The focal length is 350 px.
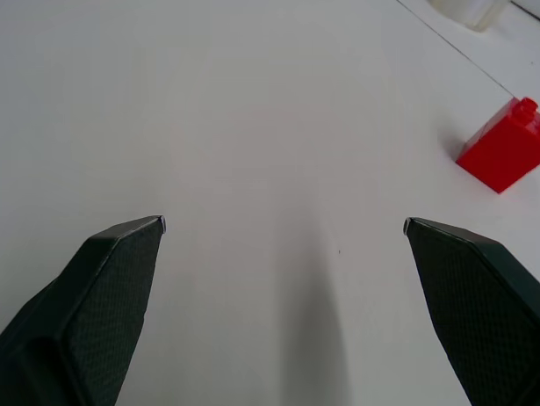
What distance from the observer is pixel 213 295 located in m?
0.116

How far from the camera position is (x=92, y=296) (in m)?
0.060

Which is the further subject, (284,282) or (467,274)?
(284,282)

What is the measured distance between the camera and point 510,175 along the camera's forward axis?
0.191 meters

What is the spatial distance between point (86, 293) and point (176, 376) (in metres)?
0.048

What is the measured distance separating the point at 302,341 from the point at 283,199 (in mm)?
61

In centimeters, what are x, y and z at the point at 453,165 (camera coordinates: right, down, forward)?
(10.9, -2.2, 20.5)

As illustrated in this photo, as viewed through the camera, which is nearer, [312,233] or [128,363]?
[128,363]

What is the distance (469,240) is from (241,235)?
8.2 cm

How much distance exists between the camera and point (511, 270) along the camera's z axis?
0.065 metres

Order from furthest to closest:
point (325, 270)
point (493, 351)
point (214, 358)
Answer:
point (325, 270), point (214, 358), point (493, 351)

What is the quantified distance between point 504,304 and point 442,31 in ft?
1.203

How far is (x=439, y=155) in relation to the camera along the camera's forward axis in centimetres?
20.6

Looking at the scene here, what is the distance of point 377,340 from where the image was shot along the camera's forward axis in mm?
124

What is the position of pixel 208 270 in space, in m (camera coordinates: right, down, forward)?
(-0.022, 0.024, 0.121)

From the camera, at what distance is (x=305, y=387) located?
0.356ft

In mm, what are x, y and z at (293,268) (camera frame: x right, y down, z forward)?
(9, 25, 134)

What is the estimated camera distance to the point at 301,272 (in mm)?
133

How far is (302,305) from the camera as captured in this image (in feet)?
0.411

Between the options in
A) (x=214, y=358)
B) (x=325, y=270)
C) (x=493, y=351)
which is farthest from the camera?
(x=325, y=270)

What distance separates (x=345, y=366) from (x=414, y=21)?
34.9 cm

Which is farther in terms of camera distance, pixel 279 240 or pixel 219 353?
pixel 279 240
